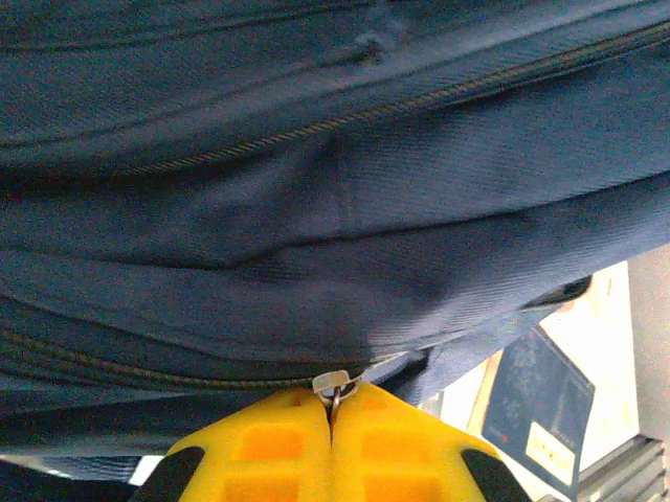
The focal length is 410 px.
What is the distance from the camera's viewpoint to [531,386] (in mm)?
408

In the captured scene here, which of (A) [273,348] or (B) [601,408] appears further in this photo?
(B) [601,408]

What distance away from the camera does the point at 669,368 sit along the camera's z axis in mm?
584

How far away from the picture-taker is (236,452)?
63 millimetres

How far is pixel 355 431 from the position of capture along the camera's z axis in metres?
0.068

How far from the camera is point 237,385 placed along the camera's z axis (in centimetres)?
8.9

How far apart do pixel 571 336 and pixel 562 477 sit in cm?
15.0

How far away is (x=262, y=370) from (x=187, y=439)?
0.085ft

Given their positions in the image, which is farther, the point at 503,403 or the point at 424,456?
the point at 503,403

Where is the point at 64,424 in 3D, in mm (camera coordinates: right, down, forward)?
(-61, 40, 95)

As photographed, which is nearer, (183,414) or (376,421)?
(376,421)

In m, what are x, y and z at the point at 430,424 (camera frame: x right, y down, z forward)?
(0.018, 0.029, 0.071)

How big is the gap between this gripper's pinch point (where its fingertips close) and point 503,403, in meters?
0.345

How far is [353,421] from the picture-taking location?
7.1 centimetres

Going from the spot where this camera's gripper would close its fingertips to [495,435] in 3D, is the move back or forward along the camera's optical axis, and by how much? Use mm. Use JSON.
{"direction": "forward", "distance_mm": 276}

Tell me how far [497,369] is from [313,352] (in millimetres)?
340

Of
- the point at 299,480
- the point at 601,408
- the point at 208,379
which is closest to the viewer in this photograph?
the point at 299,480

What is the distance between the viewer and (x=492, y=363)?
37.5 cm

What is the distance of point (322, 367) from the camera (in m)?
0.091

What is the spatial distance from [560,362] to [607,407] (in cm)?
14.0

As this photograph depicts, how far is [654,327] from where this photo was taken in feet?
1.963

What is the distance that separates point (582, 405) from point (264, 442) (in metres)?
0.509

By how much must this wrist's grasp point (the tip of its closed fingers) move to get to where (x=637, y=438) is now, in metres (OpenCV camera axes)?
(0.418, 0.216, 0.459)

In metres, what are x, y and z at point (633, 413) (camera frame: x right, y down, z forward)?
(0.409, 0.213, 0.545)

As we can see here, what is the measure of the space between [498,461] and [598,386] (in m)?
0.543

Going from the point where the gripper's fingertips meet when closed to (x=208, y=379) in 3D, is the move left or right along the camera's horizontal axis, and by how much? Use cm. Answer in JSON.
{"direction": "left", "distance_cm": 2.6}

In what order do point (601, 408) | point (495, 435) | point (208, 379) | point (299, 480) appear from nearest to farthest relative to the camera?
point (299, 480), point (208, 379), point (495, 435), point (601, 408)
